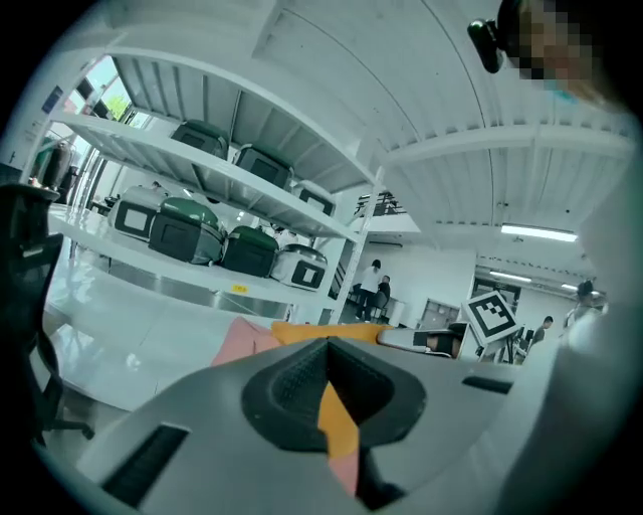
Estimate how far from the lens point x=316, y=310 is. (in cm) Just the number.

136.2

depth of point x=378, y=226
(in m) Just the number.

3.981

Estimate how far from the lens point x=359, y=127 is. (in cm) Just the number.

139.1

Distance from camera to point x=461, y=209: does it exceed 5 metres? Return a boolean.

False

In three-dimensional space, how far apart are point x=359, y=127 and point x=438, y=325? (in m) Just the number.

4.356

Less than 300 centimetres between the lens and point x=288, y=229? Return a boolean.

True

